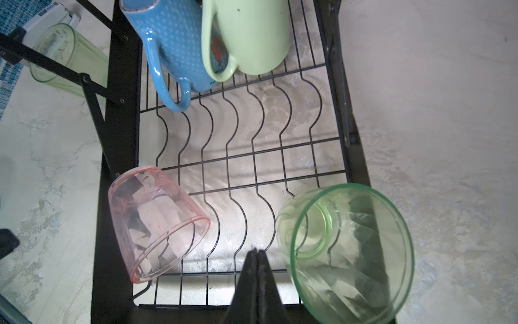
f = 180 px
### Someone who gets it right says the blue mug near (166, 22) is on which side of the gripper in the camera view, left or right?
left

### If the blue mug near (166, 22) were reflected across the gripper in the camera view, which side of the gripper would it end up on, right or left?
right

